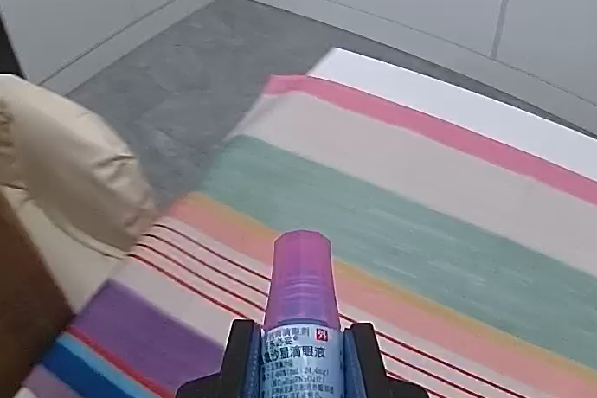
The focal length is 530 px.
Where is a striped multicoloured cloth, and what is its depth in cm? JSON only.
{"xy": [573, 325], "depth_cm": 36.2}
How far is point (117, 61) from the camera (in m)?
1.427
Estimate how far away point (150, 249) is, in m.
0.423
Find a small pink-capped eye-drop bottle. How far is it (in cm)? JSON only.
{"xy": [303, 375], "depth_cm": 10.2}
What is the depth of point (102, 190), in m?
0.437
